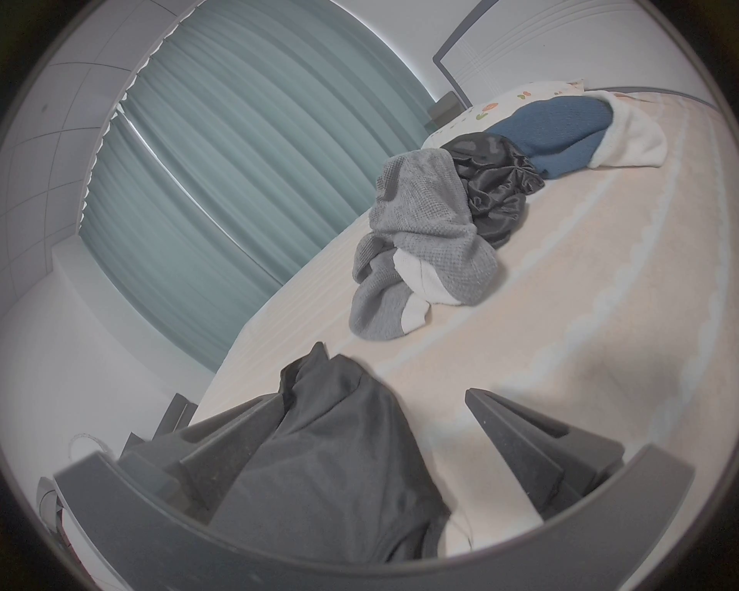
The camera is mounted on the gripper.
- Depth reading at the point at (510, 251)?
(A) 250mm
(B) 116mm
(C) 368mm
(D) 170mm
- (D)
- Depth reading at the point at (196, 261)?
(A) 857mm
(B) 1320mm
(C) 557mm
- (B)
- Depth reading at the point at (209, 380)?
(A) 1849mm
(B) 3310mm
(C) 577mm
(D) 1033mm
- (A)
